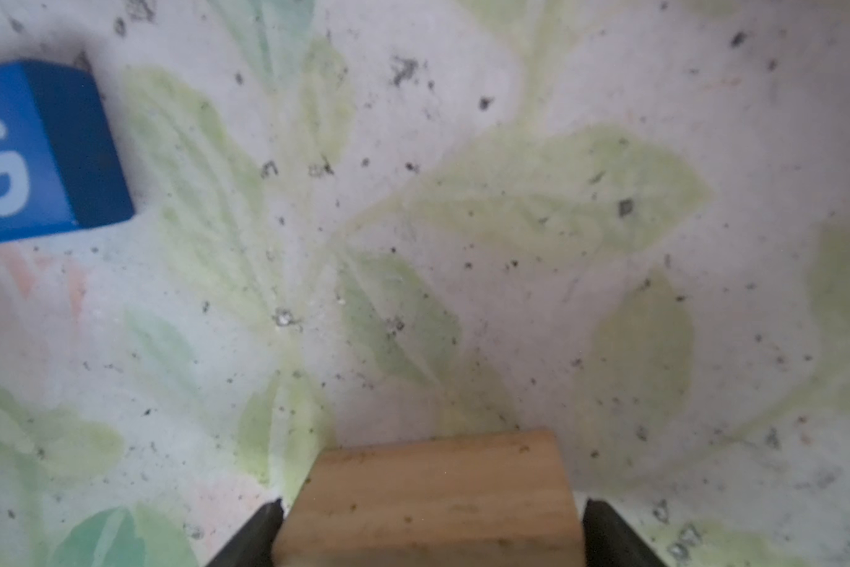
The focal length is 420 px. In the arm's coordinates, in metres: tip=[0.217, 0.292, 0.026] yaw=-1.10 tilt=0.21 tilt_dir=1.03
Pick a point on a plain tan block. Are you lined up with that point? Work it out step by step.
Plain tan block: pixel (430, 536)
Spot straight below the gripper: (429, 526)
Gap right in the picture ≈ 0.002 m
Gap up in the picture ≈ 0.010 m (measured parallel to the ground, though from here the point appears below the landing spot)
Picture right, in the arm's axes = (cos(yaw), sin(yaw)) = (cos(-1.10), sin(-1.10)) = (0.454, -0.891)
Picture up, in the arm's axes = (-sin(yaw), cos(yaw)) = (0.891, 0.454)
Move = gap right × picture right + gap up × picture up = 0.002 × (0.454, -0.891) + 0.010 × (0.891, 0.454) = (0.010, 0.003) m
New position = tip + move = (0.217, 0.292) + (0.010, 0.003) = (0.227, 0.295) m
Length of the move = √(0.010² + 0.003²) = 0.010 m
Lined up (within 0.02 m)? 0.010 < 0.02, so yes
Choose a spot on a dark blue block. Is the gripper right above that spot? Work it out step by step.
Dark blue block: pixel (5, 128)
Spot straight below the gripper: (429, 526)
Gap right in the picture ≈ -0.078 m
Gap up in the picture ≈ 0.080 m
Picture right, in the arm's axes = (cos(yaw), sin(yaw)) = (cos(-1.10), sin(-1.10)) = (0.454, -0.891)
Picture up, in the arm's axes = (-sin(yaw), cos(yaw)) = (0.891, 0.454)
Move = gap right × picture right + gap up × picture up = -0.078 × (0.454, -0.891) + 0.080 × (0.891, 0.454) = (0.036, 0.106) m
New position = tip + move = (0.217, 0.292) + (0.036, 0.106) = (0.253, 0.398) m
Length of the move = √(0.036² + 0.106²) = 0.112 m
Lined up (within 0.02 m)? 0.112 ≥ 0.02, so no
